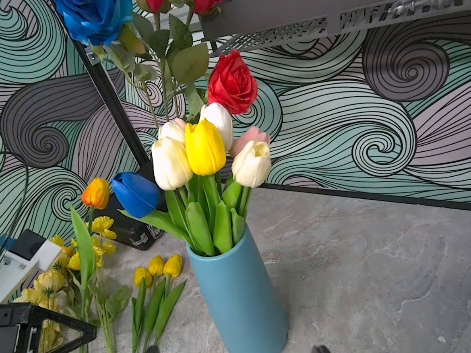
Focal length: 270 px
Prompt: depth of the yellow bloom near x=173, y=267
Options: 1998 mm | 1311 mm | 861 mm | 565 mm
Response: 565 mm

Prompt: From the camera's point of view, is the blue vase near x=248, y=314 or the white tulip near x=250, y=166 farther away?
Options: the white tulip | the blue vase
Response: the blue vase

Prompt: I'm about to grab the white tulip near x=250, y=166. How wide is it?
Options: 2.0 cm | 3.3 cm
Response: 3.3 cm

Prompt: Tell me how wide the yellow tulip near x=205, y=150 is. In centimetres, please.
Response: 3.2 cm

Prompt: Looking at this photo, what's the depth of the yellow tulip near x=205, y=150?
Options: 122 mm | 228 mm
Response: 228 mm

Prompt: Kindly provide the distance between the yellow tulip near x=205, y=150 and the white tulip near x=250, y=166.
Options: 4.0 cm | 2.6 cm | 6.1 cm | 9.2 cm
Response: 4.0 cm

